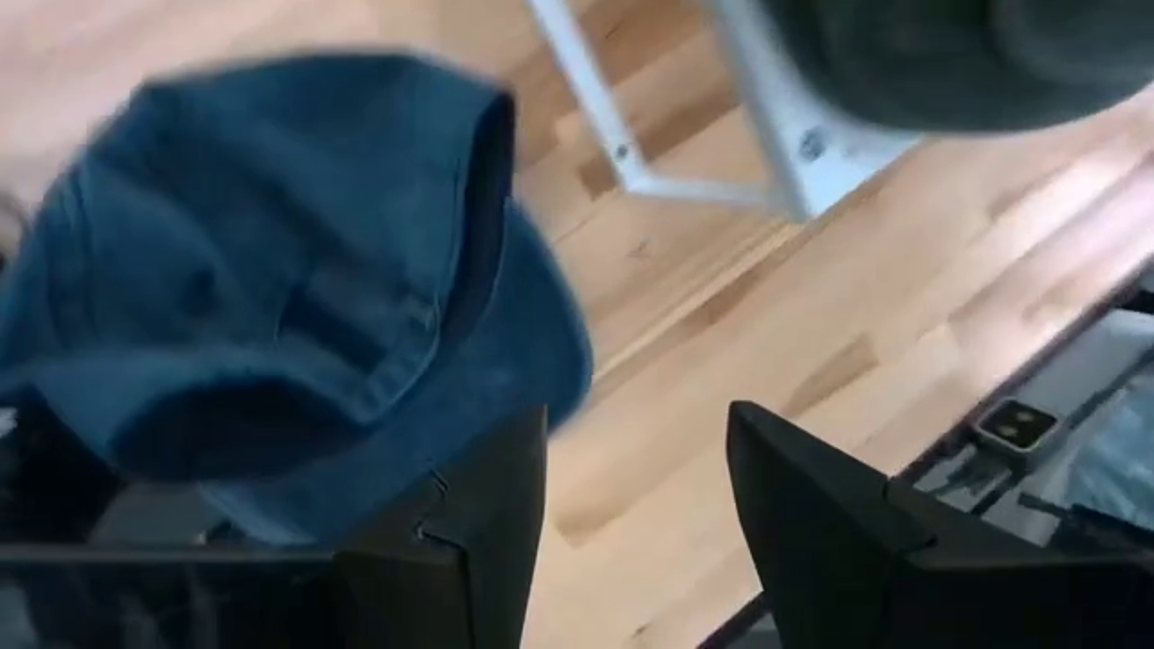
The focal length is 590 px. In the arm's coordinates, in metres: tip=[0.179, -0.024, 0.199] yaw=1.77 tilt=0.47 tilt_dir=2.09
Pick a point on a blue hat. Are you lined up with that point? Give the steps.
Blue hat: pixel (291, 312)
Where the gripper would land: (432, 300)
Offset right in the picture ~ -0.060 m
Offset up in the picture ~ -0.004 m
Picture right, in the arm's axes = (cos(yaw), sin(yaw)) = (cos(1.77), sin(1.77)) = (-0.198, 0.980)
Picture up, in the arm's axes = (-sin(yaw), cos(yaw)) = (-0.980, -0.198)
Move = offset right * picture right + offset up * picture up = -0.060 * (-0.198, 0.980) + (-0.004) * (-0.980, -0.198) = (0.016, -0.058) m
Target = tip + move = (0.179, -0.024) + (0.016, -0.058) = (0.195, -0.082) m
Distance to move = sqrt(0.016**2 + (-0.058)**2) = 0.060 m
Lined up (within 0.02 m)? 0.060 >= 0.02, so no
